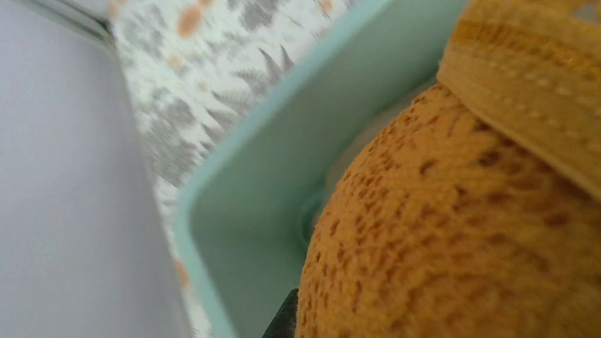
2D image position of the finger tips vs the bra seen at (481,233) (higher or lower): Lower.
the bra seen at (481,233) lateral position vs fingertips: Right: 0.024 m.
